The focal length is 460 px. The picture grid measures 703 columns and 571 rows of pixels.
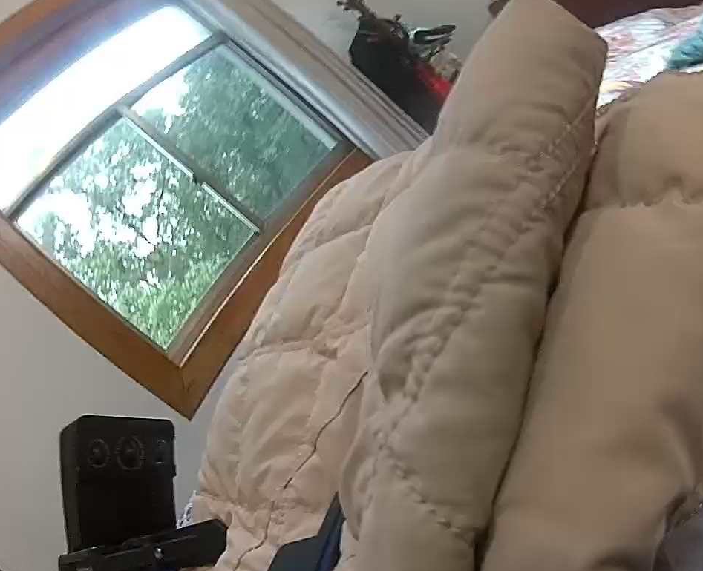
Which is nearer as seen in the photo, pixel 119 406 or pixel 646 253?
pixel 646 253

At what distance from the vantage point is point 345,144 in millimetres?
2154

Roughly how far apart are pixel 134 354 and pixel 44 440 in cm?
45.1

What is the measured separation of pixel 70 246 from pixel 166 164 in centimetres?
52.2

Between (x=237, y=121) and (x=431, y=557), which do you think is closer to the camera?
(x=431, y=557)

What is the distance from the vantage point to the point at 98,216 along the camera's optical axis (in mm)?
1631

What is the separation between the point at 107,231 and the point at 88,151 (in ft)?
1.292

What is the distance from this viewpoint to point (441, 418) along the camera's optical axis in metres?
0.064

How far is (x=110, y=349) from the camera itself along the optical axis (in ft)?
4.786

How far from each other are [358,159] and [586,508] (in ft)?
7.114

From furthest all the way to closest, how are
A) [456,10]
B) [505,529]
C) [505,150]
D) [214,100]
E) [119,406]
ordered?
1. [456,10]
2. [214,100]
3. [119,406]
4. [505,150]
5. [505,529]

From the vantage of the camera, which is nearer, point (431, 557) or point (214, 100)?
point (431, 557)

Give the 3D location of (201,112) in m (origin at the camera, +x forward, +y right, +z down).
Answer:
(1.945, -0.708, -0.825)

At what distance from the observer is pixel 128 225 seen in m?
1.684

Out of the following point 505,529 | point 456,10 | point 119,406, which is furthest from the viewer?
point 456,10

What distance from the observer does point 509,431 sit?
6.2cm

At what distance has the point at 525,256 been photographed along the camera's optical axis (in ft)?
0.223

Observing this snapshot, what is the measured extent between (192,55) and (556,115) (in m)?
2.337

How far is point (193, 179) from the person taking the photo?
1.854 m

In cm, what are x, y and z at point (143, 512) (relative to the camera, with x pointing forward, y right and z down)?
(20.0, -11.4, 10.9)

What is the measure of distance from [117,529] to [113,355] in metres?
1.458

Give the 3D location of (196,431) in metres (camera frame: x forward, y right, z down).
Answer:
(1.500, -0.566, 0.486)

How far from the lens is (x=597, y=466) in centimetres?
5.1
